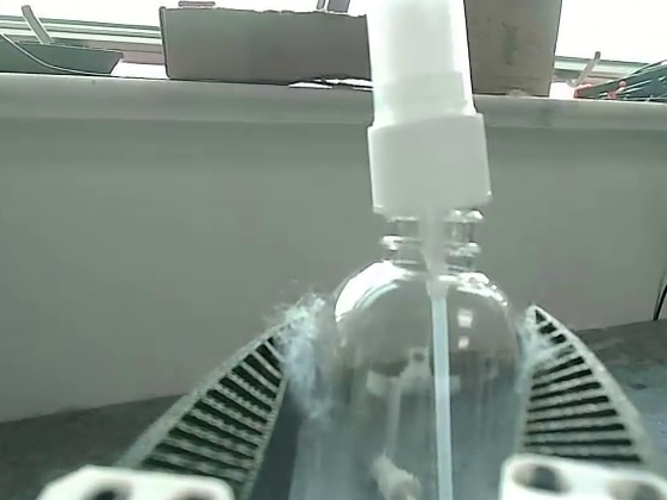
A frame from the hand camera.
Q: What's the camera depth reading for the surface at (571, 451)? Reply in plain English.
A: In this image, the depth of the surface at (571, 451) is roughly 8.9cm.
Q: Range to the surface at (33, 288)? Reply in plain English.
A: The surface at (33, 288) sits 42.4cm from the camera.
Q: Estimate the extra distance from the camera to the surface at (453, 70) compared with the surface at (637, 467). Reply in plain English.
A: The difference in camera distance, the surface at (453, 70) minus the surface at (637, 467), is 2.6cm.
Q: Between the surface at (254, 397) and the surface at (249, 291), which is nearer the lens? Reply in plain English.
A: Between the surface at (249, 291) and the surface at (254, 397), the one more in the foreground is the surface at (254, 397).
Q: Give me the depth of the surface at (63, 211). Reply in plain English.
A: As far as I can tell, the surface at (63, 211) is 41.8cm from the camera.
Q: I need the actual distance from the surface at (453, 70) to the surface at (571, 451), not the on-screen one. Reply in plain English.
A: The Euclidean distance from the surface at (453, 70) to the surface at (571, 451) measures 7.3cm.
